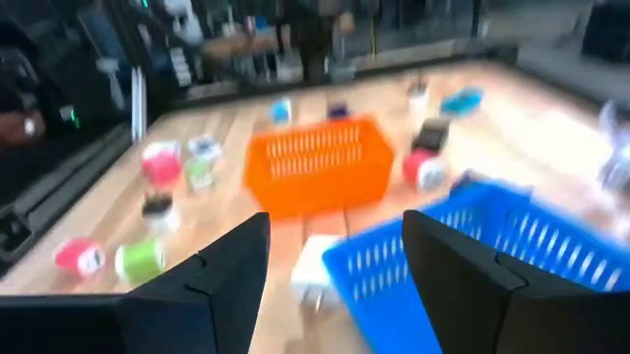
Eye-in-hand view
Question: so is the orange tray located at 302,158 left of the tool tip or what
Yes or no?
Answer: Yes

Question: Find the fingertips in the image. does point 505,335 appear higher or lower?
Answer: Lower

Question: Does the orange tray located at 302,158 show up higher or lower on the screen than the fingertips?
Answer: Higher

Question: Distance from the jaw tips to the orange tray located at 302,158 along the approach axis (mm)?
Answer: 295 millimeters

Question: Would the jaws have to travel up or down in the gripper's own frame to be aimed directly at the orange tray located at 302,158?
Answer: Down

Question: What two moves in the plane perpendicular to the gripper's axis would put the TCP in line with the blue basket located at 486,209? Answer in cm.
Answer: 12.7 centimeters right; 6.1 centimeters down

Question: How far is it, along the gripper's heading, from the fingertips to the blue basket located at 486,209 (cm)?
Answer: 13.2 centimeters

